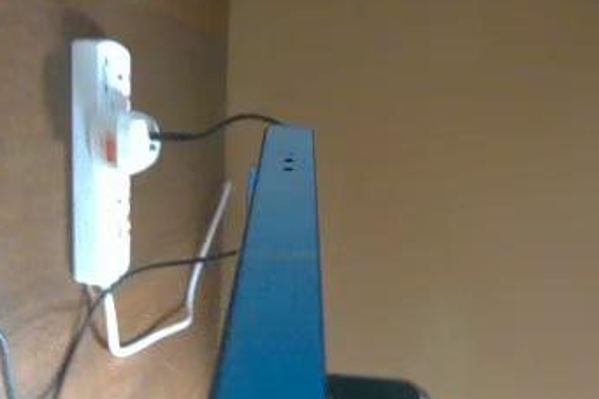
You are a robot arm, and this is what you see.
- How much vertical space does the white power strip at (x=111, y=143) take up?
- approximately 5.9 centimetres
